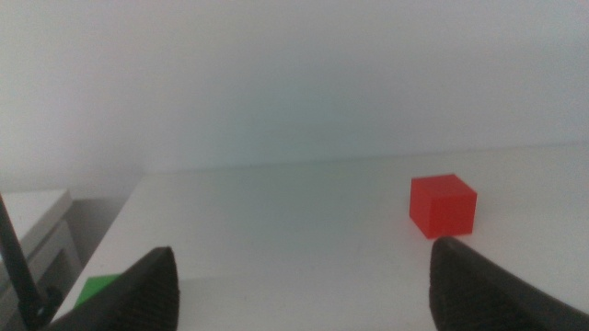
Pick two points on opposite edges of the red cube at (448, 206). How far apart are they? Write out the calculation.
Real span ≈ 7.0 cm
Edges: (409, 206), (475, 206)
Span in pixels = 475 - 409 = 66 px
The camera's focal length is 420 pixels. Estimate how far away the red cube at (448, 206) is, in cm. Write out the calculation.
Depth = focal length * real span / span in pixels = 420 * 7.0 / 66 = 44.5 cm
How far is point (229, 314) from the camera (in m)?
0.369
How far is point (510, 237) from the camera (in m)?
0.452
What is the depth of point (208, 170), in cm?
67.5
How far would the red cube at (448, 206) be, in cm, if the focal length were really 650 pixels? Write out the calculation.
Depth = focal length * real span / span in pixels = 650 * 7.0 / 66 = 68.9 cm
